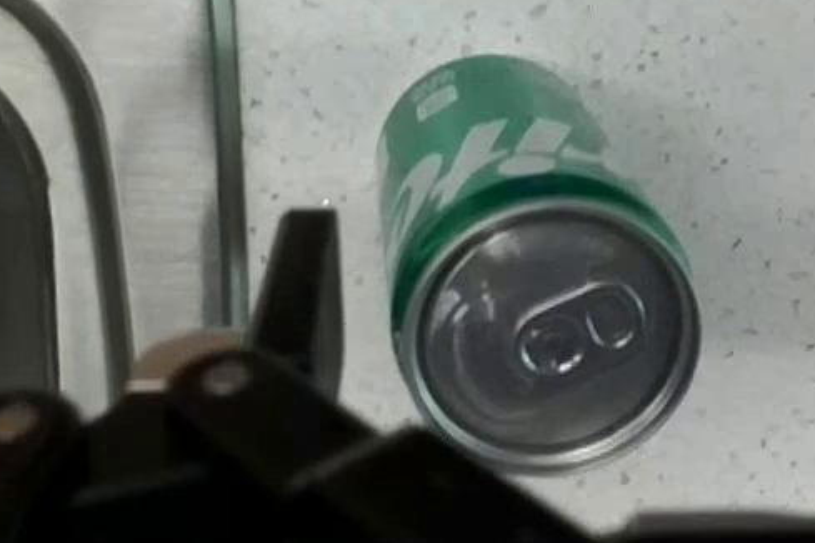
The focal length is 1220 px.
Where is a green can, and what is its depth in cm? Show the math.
Location: (540, 288)
Endpoints: (390, 277), (678, 245)
Span in pixels = sqrt((678 - 390)^2 + (277 - 245)^2) = 290 px
Actual span: about 5.2 cm
Depth = focal length * actual span / span in pixels = 1220 * 5.2 / 290 = 21.9 cm
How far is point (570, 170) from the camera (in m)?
0.222
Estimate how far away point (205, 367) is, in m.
0.116
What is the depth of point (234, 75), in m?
0.302
